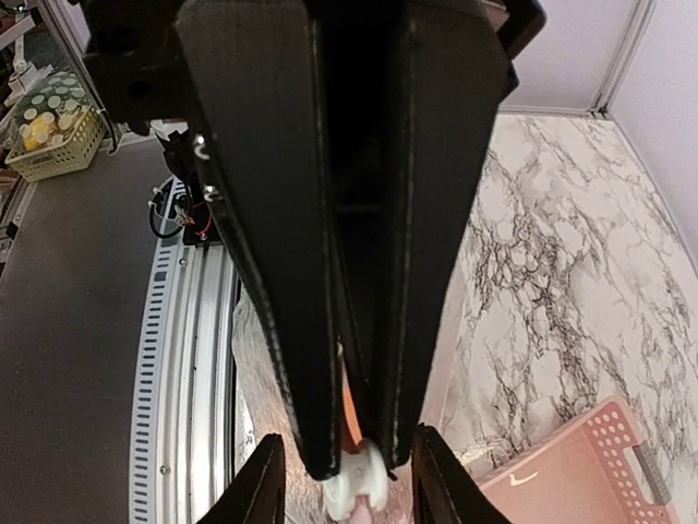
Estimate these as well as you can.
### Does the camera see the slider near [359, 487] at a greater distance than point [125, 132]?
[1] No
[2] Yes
[1]

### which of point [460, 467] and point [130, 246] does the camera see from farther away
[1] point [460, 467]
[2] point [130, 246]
[2]

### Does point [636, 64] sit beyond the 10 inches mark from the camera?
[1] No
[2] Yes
[2]

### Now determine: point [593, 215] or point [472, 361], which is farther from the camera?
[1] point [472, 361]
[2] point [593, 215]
[2]

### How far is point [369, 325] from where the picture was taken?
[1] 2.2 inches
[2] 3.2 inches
[2]

